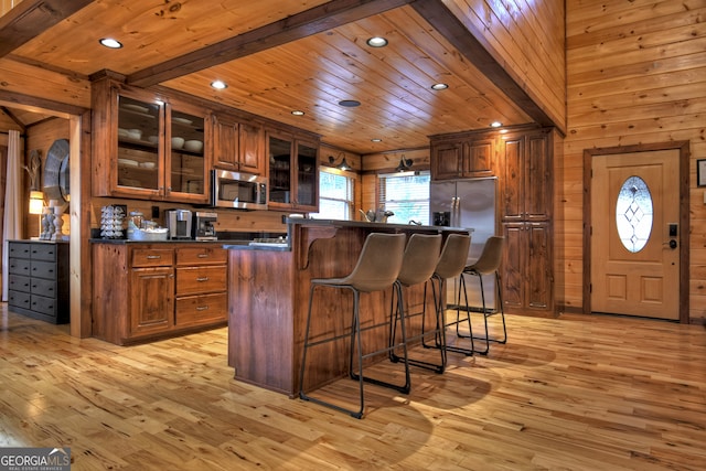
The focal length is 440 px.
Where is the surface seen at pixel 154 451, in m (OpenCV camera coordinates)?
(-0.87, 0.95, 1.96)

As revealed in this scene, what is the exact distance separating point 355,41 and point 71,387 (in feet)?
9.69

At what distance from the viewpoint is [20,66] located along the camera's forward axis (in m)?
3.65

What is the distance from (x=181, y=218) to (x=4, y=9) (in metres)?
2.11

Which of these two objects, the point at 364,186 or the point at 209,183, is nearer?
the point at 209,183

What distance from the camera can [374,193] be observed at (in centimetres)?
766

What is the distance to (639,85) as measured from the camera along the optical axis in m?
5.23

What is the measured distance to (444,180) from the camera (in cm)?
611

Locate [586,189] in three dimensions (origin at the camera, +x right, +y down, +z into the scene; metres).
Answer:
(2.90, -0.58, 5.52)

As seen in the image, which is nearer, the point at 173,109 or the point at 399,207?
the point at 173,109

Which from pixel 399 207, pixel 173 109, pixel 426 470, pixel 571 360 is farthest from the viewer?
pixel 399 207

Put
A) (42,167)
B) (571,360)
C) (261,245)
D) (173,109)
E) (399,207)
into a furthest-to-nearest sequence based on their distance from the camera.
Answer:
(399,207) → (42,167) → (173,109) → (571,360) → (261,245)

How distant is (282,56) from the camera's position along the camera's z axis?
11.4 feet

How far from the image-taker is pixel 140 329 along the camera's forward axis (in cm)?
383

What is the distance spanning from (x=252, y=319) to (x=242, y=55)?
1.94 meters

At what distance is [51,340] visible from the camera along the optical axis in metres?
3.94

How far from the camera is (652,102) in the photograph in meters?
5.16

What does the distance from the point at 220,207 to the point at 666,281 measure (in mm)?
5162

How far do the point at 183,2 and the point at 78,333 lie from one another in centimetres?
302

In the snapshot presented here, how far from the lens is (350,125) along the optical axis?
573 centimetres

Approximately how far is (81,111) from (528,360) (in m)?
4.37

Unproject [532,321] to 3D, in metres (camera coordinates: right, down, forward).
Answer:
(2.04, 0.98, 5.05)

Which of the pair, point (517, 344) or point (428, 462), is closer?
point (428, 462)
